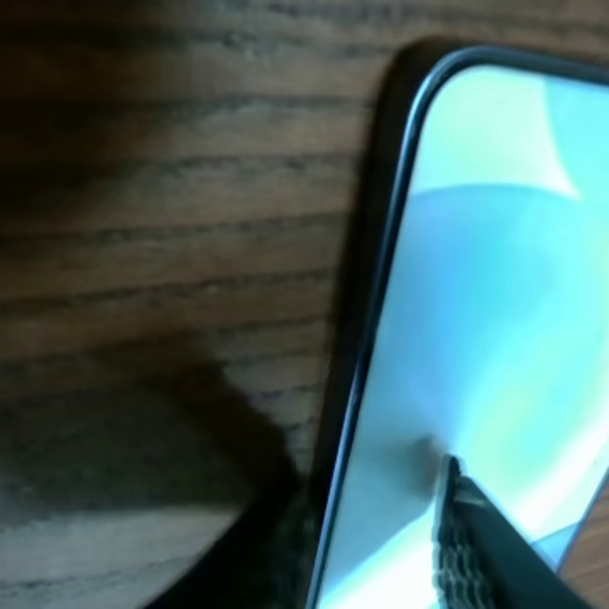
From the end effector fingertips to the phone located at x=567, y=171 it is 6 centimeters.
